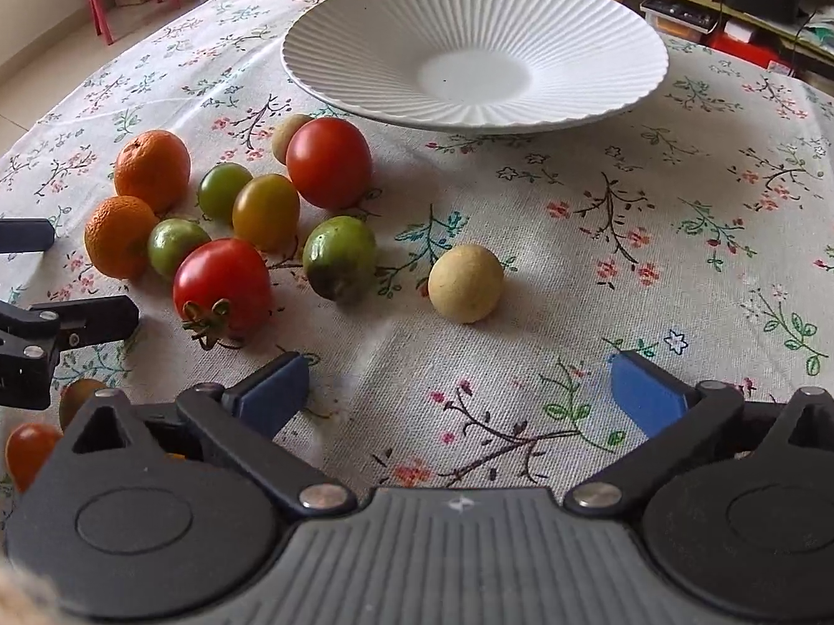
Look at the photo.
(1) Of left or right, which half of the picture contains the orange at <152, 162>?
Solution: left
(2) If the photo were rotated 180 degrees, which side would the orange at <152, 162> end up on, left or right?
Solution: right
